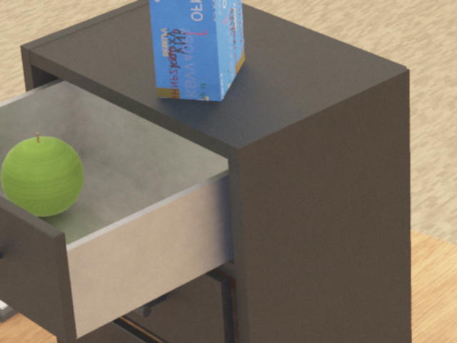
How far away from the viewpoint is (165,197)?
1.735 m

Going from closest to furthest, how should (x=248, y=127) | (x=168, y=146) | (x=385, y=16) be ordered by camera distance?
(x=248, y=127)
(x=168, y=146)
(x=385, y=16)

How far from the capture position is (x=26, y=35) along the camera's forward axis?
5128mm

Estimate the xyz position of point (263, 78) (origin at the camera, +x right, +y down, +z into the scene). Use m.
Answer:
(0.033, -0.089, 1.674)

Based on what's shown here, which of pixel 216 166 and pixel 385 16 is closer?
pixel 216 166

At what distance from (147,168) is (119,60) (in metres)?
0.111

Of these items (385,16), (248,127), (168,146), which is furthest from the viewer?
(385,16)

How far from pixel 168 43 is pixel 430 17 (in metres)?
3.531

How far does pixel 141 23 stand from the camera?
1.807 m

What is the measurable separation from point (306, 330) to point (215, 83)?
0.865 ft

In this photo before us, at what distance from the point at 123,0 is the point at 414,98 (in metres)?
1.126

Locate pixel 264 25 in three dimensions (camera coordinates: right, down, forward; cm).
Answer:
(3.7, -15.0, 178.6)

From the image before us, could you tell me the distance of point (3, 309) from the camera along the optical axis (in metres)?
2.291

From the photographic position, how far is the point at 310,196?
1.636 m

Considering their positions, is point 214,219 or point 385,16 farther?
point 385,16

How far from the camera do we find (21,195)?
5.504 feet

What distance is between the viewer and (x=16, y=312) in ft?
7.543

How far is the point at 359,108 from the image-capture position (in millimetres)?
1642

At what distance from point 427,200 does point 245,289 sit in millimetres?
2556

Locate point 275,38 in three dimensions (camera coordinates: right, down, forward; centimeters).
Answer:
(4.8, -13.4, 175.4)

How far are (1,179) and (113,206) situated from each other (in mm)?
114

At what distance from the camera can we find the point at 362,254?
171.8 cm

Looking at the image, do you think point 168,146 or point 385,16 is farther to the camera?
point 385,16
